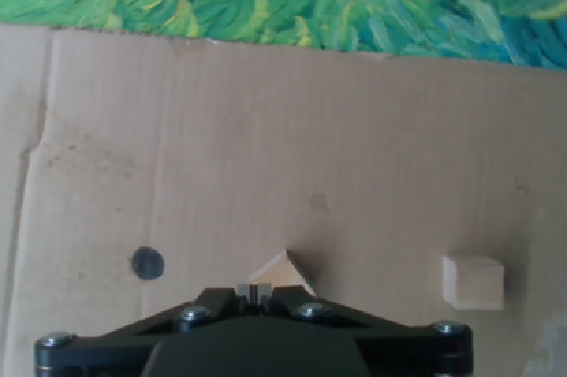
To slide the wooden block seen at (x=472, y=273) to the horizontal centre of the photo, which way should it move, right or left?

Left.

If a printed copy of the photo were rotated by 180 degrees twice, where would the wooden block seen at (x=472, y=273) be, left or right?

Right.

